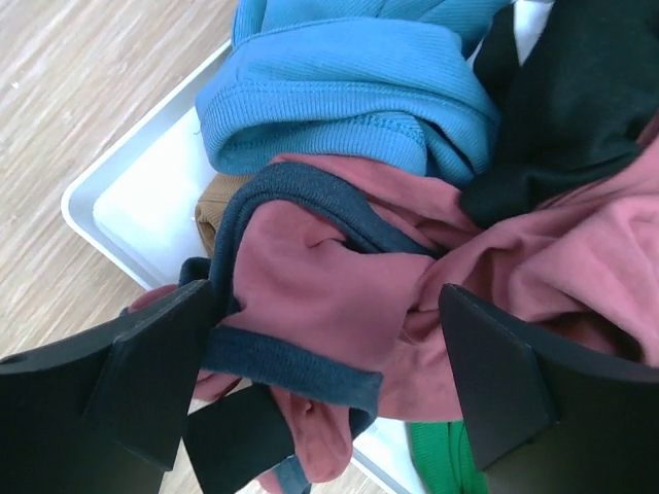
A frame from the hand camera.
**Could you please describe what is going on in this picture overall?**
Two dark gripper fingers are positioned around a bunched dusty-pink cloth with dark blue trim. Blue, black, green and brown fabric items lie around it, and a white tray is underneath. The tray rests on a light brown surface.

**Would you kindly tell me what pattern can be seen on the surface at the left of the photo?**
It has a light brown wood-grain pattern.

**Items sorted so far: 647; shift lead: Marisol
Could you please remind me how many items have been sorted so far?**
So far, 647 items have been sorted.

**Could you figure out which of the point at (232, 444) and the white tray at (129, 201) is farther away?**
white tray

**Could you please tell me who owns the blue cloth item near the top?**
Sorry, the photo can't tell me that.

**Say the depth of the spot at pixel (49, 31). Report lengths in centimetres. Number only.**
26.9

